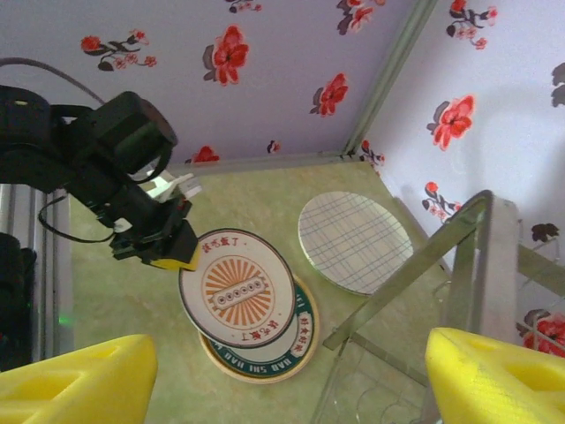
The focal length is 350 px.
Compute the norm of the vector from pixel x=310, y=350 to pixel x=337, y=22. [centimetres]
61.2
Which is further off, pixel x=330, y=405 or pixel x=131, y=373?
pixel x=330, y=405
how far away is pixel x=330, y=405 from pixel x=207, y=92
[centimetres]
60.6
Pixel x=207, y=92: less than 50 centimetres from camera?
no
